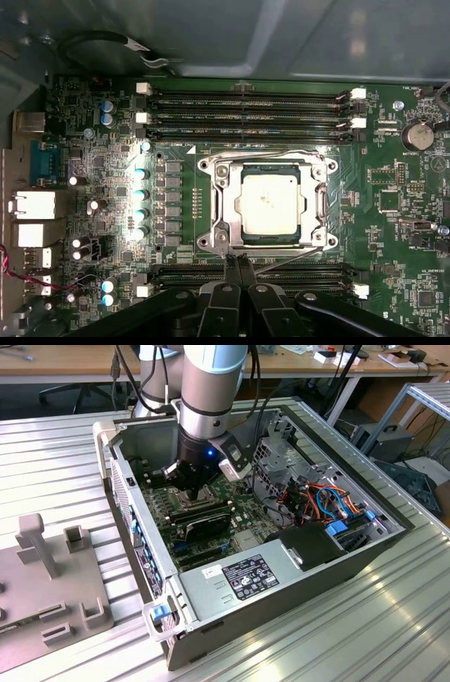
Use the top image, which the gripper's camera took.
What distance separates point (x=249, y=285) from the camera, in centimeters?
Roughly 12 cm.

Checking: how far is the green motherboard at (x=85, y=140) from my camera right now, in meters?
Roughly 0.20 m.

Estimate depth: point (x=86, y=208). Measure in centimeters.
Roughly 20 cm.

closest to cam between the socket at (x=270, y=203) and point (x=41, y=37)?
Point (x=41, y=37).

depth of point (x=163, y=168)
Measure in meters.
Roughly 0.20 m.

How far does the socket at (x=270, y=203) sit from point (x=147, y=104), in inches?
Roughly 4 in.

